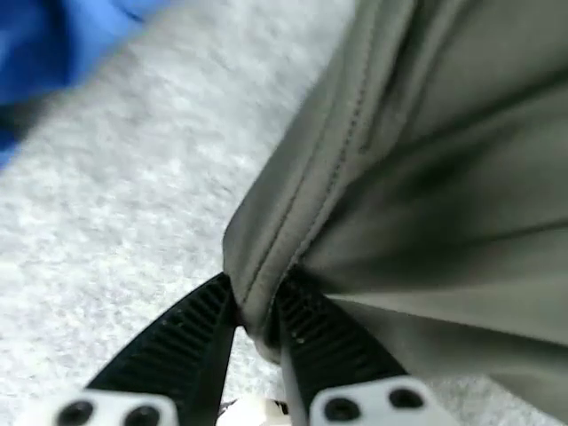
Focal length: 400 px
1. In this picture, how far from the camera is the spot at (128, 195)? [cm] Round it. Answer in JSON.
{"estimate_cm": 14}
2. Range to the spot at (322, 64)? [cm] Round it. Answer in JSON.
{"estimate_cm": 12}
3. Which object, the spot at (329, 216) or the spot at (488, 43), has more distance to the camera? Answer in JSON.
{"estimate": "spot at (329, 216)"}
4. From the camera, how far is the spot at (176, 98)? [cm] Round it. Answer in JSON.
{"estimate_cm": 12}
5. Please verify whether the lens is less than 8.4 cm from the spot at (268, 82). Answer in JSON.
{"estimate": false}
